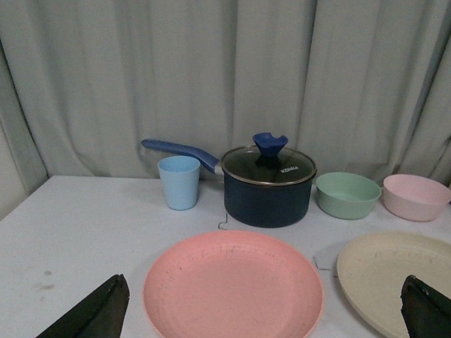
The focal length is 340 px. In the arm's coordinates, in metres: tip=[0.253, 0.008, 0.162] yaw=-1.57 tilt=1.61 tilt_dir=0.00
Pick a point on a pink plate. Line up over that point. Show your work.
Pink plate: at (234, 295)
Going straight down, the gripper lands: below the image
Offset right in the image ≈ 0.011 m
Offset up in the image ≈ 0.258 m
Image right, in the arm's axes = (cos(yaw), sin(yaw)) = (cos(-1.57), sin(-1.57)) = (0.001, -1.000)
Image up, in the arm's axes = (-sin(yaw), cos(yaw)) = (1.000, 0.001)
Move = offset right · image right + offset up · image up = 0.011 · (0.001, -1.000) + 0.258 · (1.000, 0.001) = (0.258, -0.011) m
Goal = tip + move = (0.253, 0.008) + (0.258, -0.011) = (0.511, -0.003) m
Length of the move = √(0.258² + (-0.011)²) = 0.258 m
Lined up before the move (within 0.02 m)? 0.258 ≥ 0.02, so no
